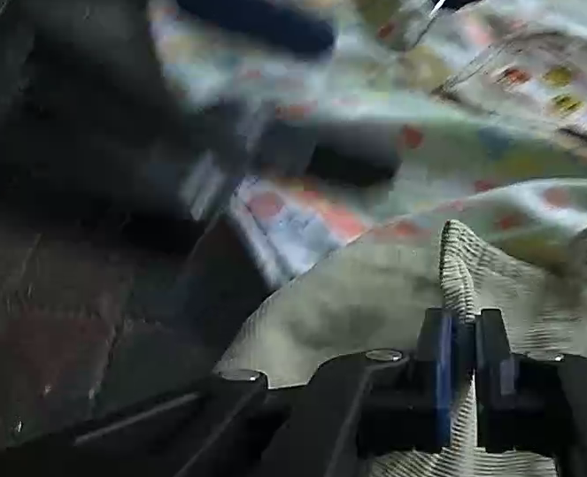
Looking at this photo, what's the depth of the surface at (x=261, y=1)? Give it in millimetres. 196
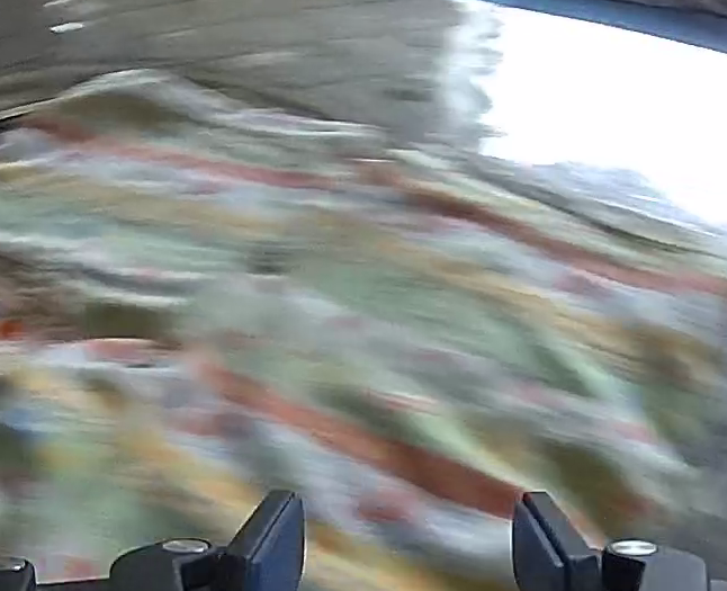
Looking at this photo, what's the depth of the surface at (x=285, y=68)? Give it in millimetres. 449
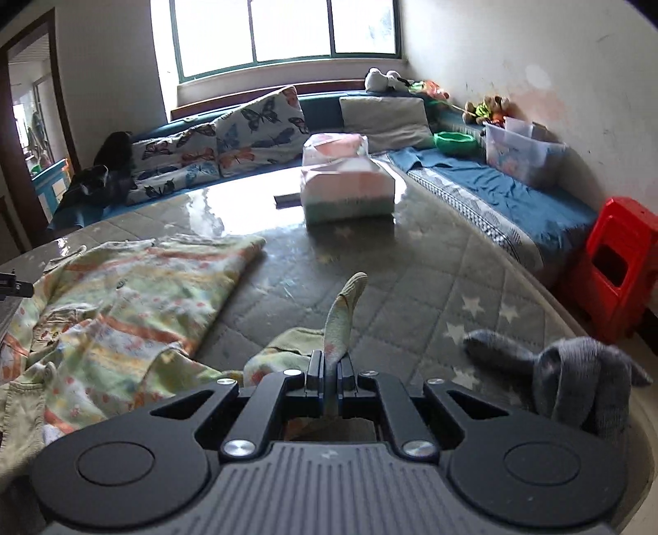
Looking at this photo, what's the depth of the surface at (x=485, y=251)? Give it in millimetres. 326
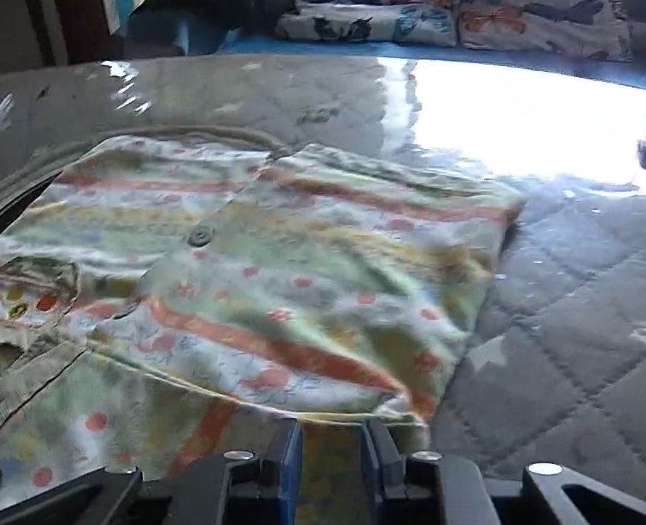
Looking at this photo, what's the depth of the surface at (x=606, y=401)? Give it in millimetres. 208
